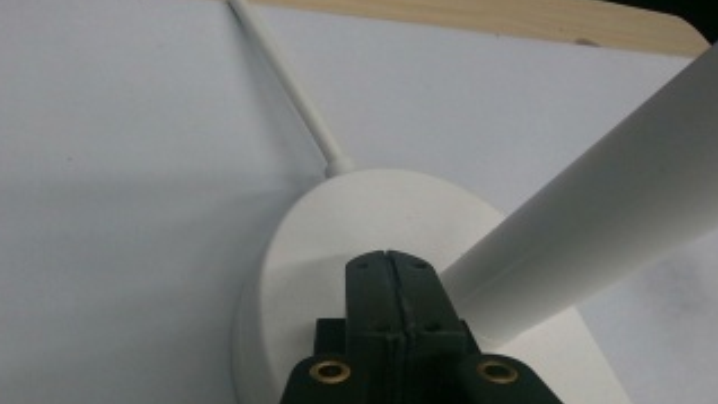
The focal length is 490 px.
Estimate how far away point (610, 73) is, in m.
0.32
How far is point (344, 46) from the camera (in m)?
0.22
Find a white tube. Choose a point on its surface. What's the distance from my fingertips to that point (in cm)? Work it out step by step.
Where the fingertips would meet: pixel (383, 294), depth ≈ 11.4 cm
White tube: pixel (714, 145), depth ≈ 6.4 cm
Ahead = object depth - fingertip depth = 6.4 - 11.4 = -5.0 cm
Right of the fingertips ≈ 4.0 cm
Down from the fingertips ≈ -2.3 cm
Distance = sqrt(ahead^2 + right^2 + down^2) = sqrt((-5.0)^2 + 4.0^2 + (-2.3)^2) = 6.8 cm
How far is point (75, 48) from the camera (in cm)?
16.1
